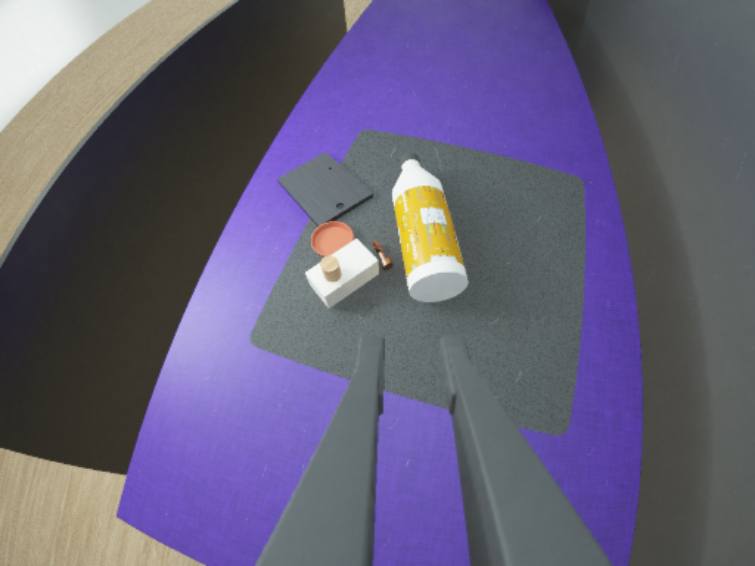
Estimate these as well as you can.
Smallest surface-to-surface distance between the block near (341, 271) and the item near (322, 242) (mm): 7
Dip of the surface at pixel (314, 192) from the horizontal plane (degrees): 0
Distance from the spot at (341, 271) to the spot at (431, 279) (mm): 107
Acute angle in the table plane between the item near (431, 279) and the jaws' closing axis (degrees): 83
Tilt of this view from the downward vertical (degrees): 30
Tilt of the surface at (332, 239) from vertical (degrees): 90
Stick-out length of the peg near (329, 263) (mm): 25
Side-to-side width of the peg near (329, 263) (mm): 21
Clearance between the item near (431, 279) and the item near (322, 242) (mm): 61
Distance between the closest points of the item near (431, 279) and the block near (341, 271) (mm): 30
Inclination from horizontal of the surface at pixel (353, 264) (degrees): 1
